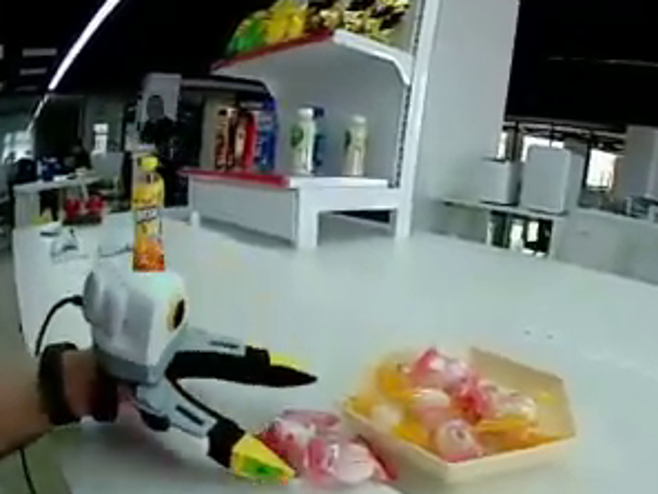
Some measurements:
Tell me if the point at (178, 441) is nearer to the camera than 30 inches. Yep
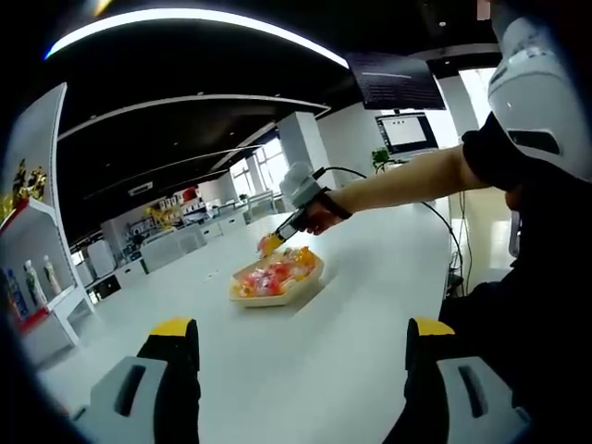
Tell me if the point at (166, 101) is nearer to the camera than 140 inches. Yep
